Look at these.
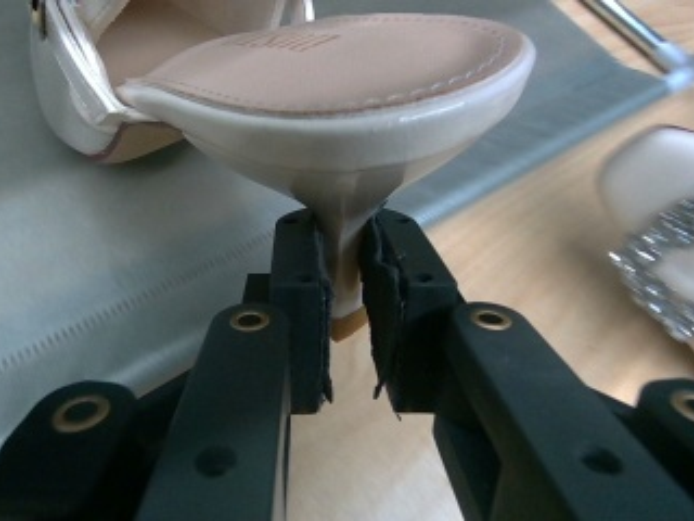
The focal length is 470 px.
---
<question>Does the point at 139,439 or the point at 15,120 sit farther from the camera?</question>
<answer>The point at 15,120</answer>
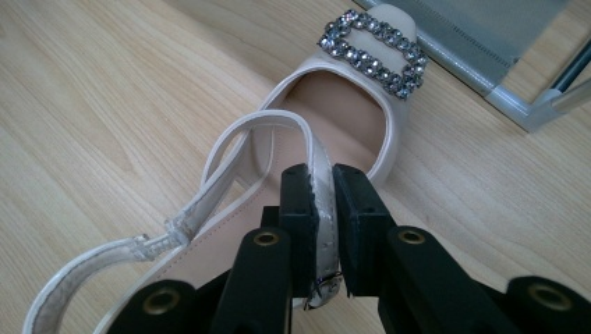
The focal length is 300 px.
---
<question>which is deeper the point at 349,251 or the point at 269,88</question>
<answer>The point at 269,88</answer>
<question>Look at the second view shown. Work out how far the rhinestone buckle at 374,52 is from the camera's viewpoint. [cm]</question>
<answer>~15.4 cm</answer>
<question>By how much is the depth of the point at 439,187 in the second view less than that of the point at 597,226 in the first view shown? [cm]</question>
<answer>3.4 cm</answer>
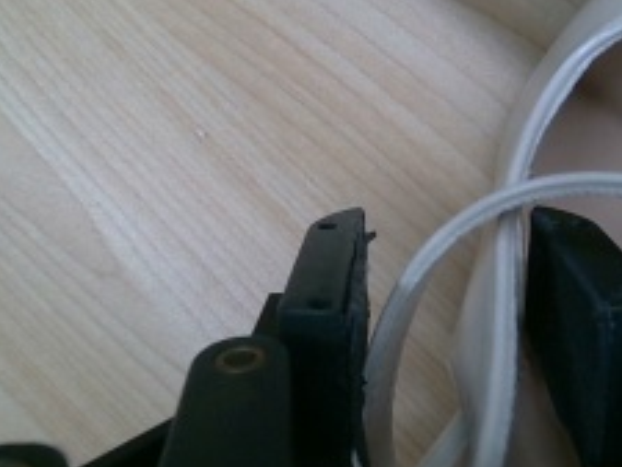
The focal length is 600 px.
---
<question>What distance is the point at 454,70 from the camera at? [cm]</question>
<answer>~13.7 cm</answer>
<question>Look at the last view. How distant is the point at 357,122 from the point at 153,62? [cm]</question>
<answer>~5.3 cm</answer>
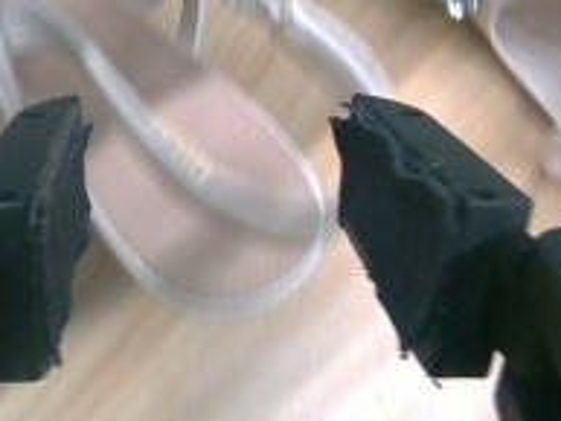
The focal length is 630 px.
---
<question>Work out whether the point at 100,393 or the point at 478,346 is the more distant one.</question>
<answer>The point at 100,393</answer>
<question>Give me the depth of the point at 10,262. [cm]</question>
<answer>~7.6 cm</answer>
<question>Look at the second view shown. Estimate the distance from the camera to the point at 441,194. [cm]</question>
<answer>~18.2 cm</answer>
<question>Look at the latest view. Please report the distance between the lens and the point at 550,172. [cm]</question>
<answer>~24.9 cm</answer>
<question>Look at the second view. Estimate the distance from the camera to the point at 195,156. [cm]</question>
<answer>~19.2 cm</answer>
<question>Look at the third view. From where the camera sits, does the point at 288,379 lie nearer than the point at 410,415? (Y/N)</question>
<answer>Y</answer>
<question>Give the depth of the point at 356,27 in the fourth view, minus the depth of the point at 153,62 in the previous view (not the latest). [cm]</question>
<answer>10.0 cm</answer>
